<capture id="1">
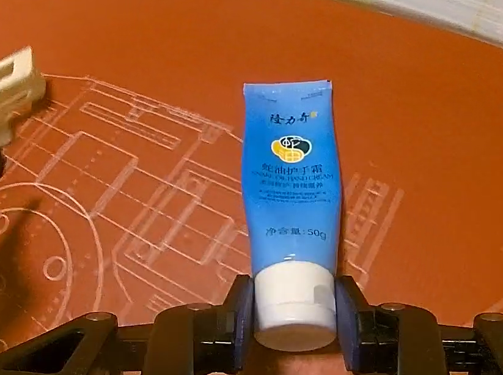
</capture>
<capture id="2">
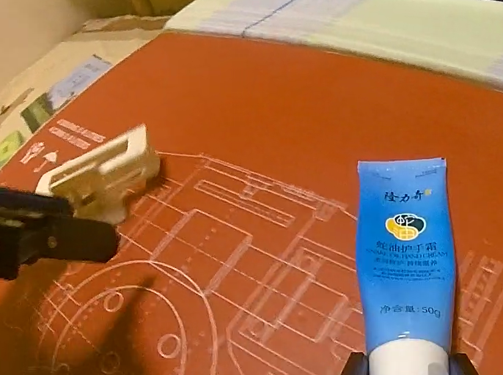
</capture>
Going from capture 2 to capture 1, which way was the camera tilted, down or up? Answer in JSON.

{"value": "down"}

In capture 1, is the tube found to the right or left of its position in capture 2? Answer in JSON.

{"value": "left"}

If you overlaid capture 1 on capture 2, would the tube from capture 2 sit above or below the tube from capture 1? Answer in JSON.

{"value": "below"}

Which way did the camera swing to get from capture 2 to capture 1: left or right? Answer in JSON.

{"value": "right"}

